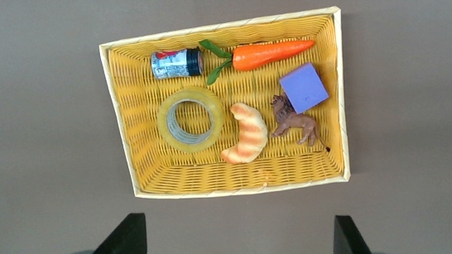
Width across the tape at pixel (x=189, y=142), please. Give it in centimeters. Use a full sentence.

The width across the tape at pixel (x=189, y=142) works out to 11.9 centimeters.

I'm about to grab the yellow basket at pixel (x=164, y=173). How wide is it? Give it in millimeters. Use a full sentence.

The estimated width of the yellow basket at pixel (x=164, y=173) is 386 millimeters.

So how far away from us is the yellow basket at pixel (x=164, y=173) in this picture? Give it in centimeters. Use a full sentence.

The yellow basket at pixel (x=164, y=173) sits 62.1 centimeters from the camera.

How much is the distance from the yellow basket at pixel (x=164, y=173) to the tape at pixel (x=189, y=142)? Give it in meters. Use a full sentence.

The direct distance between the yellow basket at pixel (x=164, y=173) and the tape at pixel (x=189, y=142) works out to 0.101 meters.

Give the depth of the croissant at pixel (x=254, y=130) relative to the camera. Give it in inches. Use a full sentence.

Measured from the camera, the croissant at pixel (x=254, y=130) is 22.3 inches away.

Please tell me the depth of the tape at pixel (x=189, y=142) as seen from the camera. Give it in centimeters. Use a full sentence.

The tape at pixel (x=189, y=142) appears at a camera distance of 57.5 centimeters.

